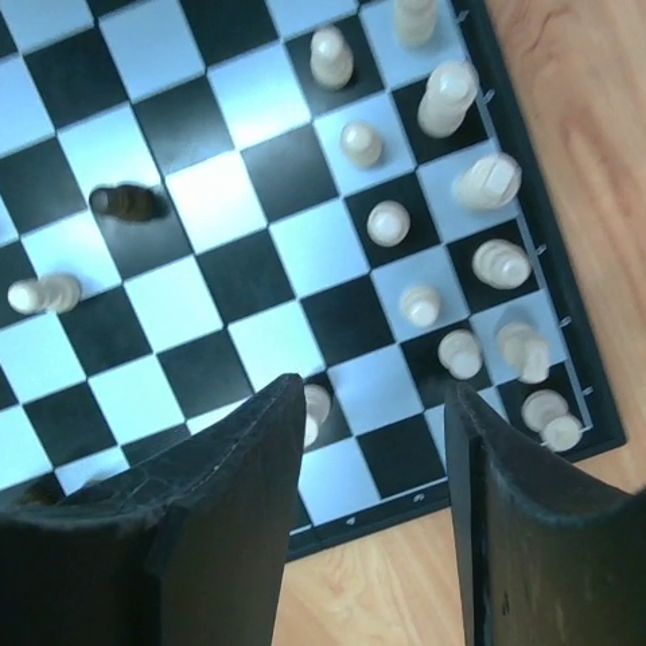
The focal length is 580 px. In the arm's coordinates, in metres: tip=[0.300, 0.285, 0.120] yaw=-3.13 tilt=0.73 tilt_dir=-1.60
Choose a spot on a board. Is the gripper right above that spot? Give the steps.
Board: pixel (18, 101)
Spot straight below the gripper: (376, 331)
Error right in the image ≈ -0.140 m
Error up in the image ≈ 0.093 m
Image right, in the arm's axes = (cos(yaw), sin(yaw)) = (cos(-3.13), sin(-3.13)) = (-1.000, -0.012)
Image up, in the arm's axes = (-sin(yaw), cos(yaw)) = (0.012, -1.000)
Move = error right × image right + error up × image up = -0.140 × (-1.000, -0.012) + 0.093 × (0.012, -1.000) = (0.141, -0.091) m
Target = tip + move = (0.300, 0.285) + (0.141, -0.091) = (0.441, 0.194) m
Distance to move = √(0.141² + (-0.091)²) = 0.168 m
Lined up (within 0.02 m)? 0.168 ≥ 0.02, so no
